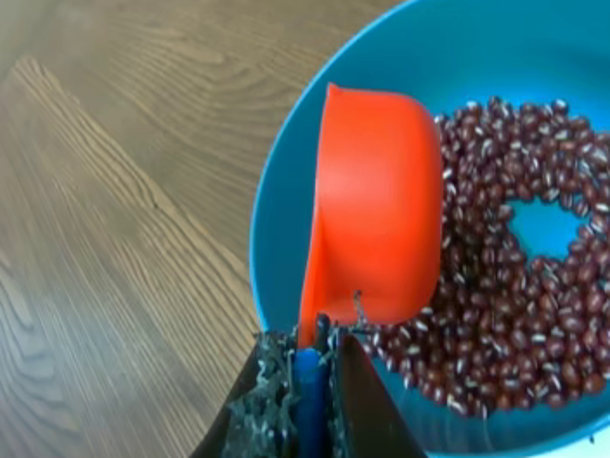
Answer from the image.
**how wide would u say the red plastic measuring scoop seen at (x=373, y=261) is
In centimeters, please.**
3.0 cm.

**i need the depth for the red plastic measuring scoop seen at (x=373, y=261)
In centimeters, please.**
12.6 cm.

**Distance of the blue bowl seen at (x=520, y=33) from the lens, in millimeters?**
225 mm.

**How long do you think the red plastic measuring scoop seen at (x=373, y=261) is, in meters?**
0.055 m.

